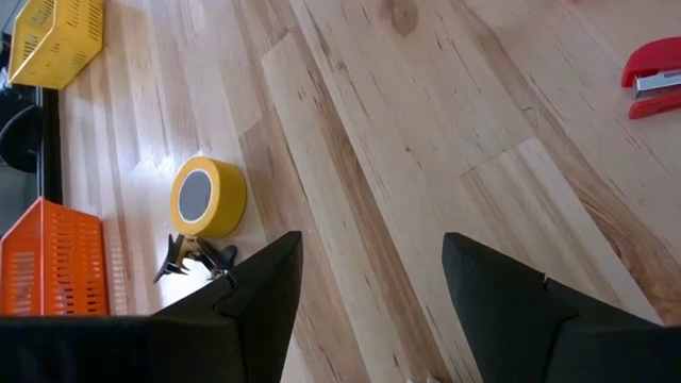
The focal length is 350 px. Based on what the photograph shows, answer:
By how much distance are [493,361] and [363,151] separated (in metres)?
0.152

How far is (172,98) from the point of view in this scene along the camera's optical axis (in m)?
0.345

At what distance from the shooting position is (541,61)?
0.550 feet

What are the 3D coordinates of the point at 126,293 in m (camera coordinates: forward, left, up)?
(0.338, 0.215, -0.097)

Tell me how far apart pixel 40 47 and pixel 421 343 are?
0.548m

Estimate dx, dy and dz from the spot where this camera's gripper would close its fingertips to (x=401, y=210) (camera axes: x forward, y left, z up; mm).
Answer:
(85, -23, 11)

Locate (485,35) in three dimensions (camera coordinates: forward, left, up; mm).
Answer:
(184, -77, 86)

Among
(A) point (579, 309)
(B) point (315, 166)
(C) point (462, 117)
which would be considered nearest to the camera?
(A) point (579, 309)

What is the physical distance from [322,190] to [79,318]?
190 millimetres

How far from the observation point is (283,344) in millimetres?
86

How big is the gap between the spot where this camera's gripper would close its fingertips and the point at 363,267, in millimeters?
96

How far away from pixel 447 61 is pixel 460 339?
149 mm

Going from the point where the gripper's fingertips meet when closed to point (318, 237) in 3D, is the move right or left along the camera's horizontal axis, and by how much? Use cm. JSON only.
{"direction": "left", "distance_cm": 2.6}

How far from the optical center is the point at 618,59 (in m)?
0.151

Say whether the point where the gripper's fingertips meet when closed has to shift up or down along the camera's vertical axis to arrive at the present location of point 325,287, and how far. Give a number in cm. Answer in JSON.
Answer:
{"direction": "down", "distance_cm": 3.8}

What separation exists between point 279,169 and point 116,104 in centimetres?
29.2

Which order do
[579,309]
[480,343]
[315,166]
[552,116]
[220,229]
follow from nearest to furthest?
[579,309], [480,343], [552,116], [315,166], [220,229]

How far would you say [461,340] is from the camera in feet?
0.550

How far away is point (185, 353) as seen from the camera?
0.044m

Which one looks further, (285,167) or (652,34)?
(285,167)

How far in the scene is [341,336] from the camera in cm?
20.3

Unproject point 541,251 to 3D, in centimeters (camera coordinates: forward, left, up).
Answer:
(15.5, -9.0, -2.6)

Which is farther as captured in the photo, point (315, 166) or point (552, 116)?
point (315, 166)

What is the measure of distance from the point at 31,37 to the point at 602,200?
71.1 cm

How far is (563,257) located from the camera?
0.150 m

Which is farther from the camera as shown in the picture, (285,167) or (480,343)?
(285,167)

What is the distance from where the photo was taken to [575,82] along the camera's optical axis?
158 mm
